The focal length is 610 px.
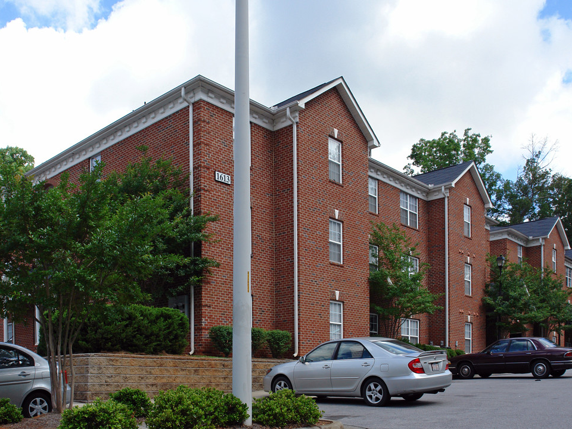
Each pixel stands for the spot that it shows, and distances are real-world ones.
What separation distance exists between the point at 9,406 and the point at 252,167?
12619 millimetres

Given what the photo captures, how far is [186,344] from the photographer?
55.3ft

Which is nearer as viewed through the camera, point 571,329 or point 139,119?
point 139,119

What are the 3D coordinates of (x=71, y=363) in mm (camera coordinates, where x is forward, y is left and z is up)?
(9457, 3344, -2320)

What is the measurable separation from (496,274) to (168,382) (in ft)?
81.9

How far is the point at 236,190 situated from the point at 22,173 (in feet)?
13.7

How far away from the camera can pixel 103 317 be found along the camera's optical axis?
9.78m

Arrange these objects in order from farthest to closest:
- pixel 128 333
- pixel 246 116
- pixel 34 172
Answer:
pixel 34 172 > pixel 128 333 > pixel 246 116

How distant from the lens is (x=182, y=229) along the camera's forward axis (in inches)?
685

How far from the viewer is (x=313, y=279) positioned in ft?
67.2

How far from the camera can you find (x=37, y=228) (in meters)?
9.33

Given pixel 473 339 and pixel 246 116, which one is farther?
pixel 473 339

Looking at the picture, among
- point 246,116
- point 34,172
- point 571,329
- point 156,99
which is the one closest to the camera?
point 246,116

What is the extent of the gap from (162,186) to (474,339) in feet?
67.3

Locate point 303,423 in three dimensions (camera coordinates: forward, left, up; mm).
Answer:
(8347, -241, -2873)

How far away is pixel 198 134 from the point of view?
1872 cm

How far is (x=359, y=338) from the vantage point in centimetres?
1350

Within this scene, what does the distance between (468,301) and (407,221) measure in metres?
5.98

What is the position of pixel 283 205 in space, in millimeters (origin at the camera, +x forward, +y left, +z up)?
(20641, 92, 294)

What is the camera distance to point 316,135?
21.7 meters

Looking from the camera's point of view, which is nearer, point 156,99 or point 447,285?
point 156,99

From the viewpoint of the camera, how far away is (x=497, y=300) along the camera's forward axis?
32.3 m

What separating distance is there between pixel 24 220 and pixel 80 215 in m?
0.84
